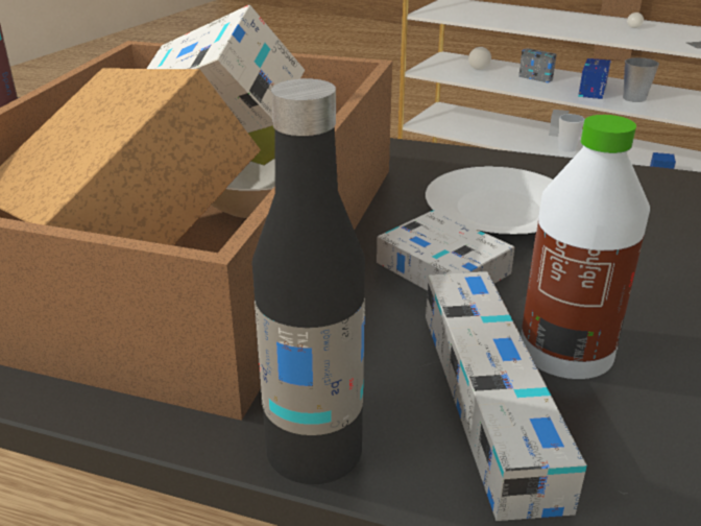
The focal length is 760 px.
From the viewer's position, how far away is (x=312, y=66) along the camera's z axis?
774 mm

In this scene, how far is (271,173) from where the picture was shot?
2.580 feet

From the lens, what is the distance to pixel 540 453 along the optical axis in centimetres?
41.9

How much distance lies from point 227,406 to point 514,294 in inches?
10.14

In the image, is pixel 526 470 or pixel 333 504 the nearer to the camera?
pixel 526 470

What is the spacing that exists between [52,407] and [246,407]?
13.2cm

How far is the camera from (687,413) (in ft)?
1.661

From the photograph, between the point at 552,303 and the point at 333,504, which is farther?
the point at 552,303

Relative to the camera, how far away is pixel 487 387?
1.524ft

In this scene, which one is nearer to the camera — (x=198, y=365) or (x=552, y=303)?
(x=198, y=365)

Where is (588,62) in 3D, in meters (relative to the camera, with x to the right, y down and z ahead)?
(0.660, -0.558, 2.155)

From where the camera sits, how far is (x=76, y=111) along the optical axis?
0.620 meters

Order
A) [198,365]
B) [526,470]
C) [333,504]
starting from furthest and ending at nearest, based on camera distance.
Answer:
[198,365], [333,504], [526,470]

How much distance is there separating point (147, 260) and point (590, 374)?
0.309 m

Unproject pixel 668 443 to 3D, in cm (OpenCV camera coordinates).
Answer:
(19.6, 11.2, 48.4)

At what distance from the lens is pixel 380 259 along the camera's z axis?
65.6 centimetres

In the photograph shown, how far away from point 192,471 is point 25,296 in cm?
16.3

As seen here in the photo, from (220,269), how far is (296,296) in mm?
75

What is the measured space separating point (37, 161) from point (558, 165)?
20.95 inches

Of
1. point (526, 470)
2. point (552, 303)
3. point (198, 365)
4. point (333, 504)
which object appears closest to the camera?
point (526, 470)

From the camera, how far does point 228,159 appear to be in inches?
22.30

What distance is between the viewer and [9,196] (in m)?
0.561

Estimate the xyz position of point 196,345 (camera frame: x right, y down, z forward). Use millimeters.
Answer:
(-97, 52, 472)
